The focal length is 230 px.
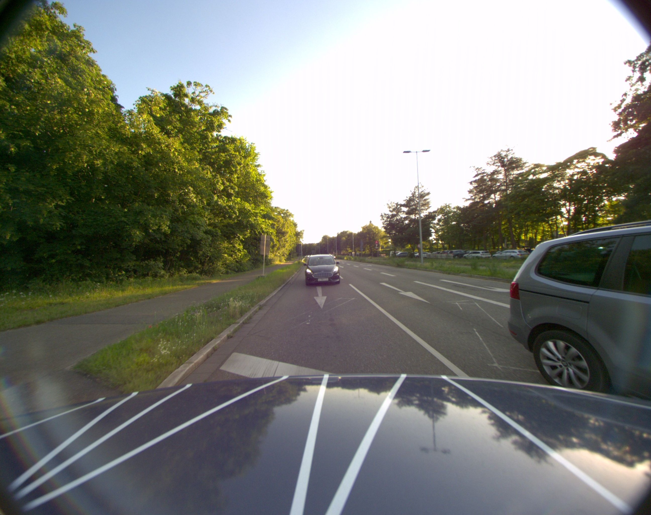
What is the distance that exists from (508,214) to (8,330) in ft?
181

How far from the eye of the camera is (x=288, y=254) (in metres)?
68.2

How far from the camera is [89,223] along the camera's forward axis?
968 cm

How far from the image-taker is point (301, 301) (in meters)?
8.55

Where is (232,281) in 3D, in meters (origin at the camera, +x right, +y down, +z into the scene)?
(-6.32, 1.42, 15.37)

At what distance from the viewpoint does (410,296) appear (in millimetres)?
8627

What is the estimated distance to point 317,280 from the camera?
37.0 feet

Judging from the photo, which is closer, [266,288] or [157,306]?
[157,306]

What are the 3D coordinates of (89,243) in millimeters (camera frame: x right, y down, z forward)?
(-11127, -797, 10725)

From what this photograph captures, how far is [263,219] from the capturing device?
77.8ft

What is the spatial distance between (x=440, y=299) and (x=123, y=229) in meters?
13.4

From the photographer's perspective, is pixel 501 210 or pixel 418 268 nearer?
pixel 418 268

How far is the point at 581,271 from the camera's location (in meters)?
2.24

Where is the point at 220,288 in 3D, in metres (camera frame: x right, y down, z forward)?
(-5.63, 1.51, 12.17)

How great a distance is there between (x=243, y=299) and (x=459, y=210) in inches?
2500

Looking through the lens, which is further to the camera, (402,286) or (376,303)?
(402,286)

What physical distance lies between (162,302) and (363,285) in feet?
28.6

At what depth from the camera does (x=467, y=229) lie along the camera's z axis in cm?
5525

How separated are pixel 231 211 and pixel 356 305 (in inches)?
579

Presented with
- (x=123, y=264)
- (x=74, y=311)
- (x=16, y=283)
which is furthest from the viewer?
(x=123, y=264)

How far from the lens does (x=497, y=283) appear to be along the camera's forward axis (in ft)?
10.7

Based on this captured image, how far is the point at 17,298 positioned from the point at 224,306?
8612mm

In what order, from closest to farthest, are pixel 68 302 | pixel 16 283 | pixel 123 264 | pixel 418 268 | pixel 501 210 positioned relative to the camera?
pixel 68 302
pixel 16 283
pixel 123 264
pixel 418 268
pixel 501 210
